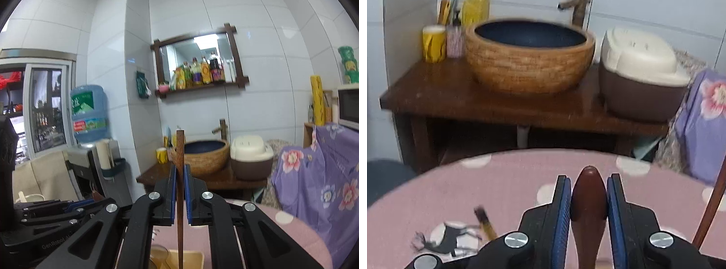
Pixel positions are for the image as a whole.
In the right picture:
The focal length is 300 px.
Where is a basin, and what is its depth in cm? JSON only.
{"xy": [530, 59], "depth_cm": 69.5}
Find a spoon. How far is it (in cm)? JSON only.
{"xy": [587, 219], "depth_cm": 11.4}
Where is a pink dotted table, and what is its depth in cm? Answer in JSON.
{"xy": [394, 243], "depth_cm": 32.4}
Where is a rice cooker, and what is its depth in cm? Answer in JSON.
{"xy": [642, 78], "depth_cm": 68.4}
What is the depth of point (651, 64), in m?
0.678
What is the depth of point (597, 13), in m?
1.088
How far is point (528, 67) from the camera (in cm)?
70.7
